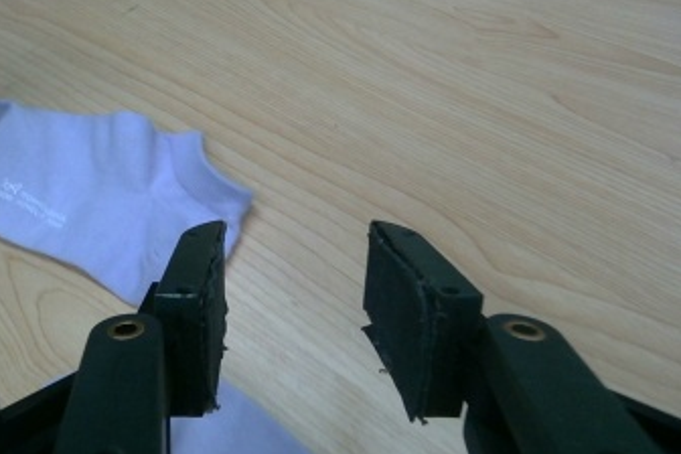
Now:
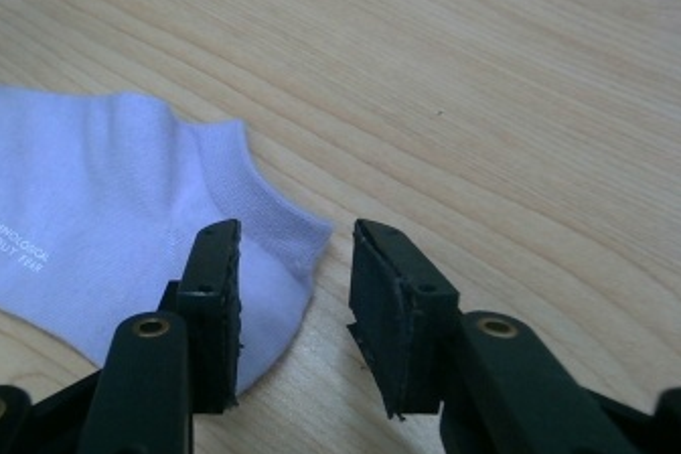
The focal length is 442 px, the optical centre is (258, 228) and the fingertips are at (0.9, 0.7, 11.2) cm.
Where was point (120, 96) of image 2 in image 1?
[117, 115]
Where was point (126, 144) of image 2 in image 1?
[120, 145]
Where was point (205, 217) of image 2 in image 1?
[172, 191]
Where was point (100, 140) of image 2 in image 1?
[103, 144]
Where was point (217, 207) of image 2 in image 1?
[180, 185]
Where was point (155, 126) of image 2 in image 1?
[140, 133]
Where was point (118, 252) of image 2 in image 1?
[114, 213]
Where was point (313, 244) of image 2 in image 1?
[239, 204]
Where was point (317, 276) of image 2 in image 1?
[243, 226]
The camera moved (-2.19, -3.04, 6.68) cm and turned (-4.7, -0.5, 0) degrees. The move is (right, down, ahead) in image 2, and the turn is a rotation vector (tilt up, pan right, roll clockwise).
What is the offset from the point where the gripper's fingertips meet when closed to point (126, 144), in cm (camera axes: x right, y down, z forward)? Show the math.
Same point in image 1: (120, 145)
Lens distortion: small
Without the rotation = (120, 145) rotated by (4.7, 0.5, 0) degrees = (122, 107)
Disparity in y = 107 - 144 = -37 px
Pixels from centre = 107 - 228 = -121 px
Depth = (focal length · move down - pixels from centre · move ahead) / disparity = (442 · (-3.04) - (-121) · 6.68) / (-37) = (-1343.68 - (-808.28)) / (-37) = -535.4 / (-37) = 14.5 cm
Right of the camera = (x - centre x) · depth / focal length = (126 - 258) · 14.5 / 442 = -4.3 cm
Down from the camera = (y - centre y) · depth / focal length = (144 - 228) · 14.5 / 442 = -2.8 cm
From the fingertips = (right, down, depth) - fingertips = (-4.3, -2.8, 14.5) - (0.9, 0.7, 11.2) = (-5.2, -3.5, 3.3) cm
Between the fingers? no
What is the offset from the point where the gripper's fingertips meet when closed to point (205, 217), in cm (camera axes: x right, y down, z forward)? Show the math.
Same point in image 1: (172, 191)
Lens distortion: small
Without the rotation = (172, 191) rotated by (4.7, 0.5, 0) degrees = (175, 154)
Disparity in y = 154 - 217 = -63 px
Pixels from centre = 154 - 228 = -74 px
Depth = (focal length · move down - pixels from centre · move ahead) / disparity = (442 · (-3.04) - (-74) · 6.68) / (-63) = (-1343.68 - (-494.32)) / (-63) = -849.36 / (-63) = 13.5 cm
Right of the camera = (x - centre x) · depth / focal length = (205 - 258) · 13.5 / 442 = -1.6 cm
Down from the camera = (y - centre y) · depth / focal length = (217 - 228) · 13.5 / 442 = -0.3 cm
From the fingertips = (right, down, depth) - fingertips = (-1.6, -0.3, 13.5) - (0.9, 0.7, 11.2) = (-2.5, -1.0, 2.3) cm
Between the fingers? no
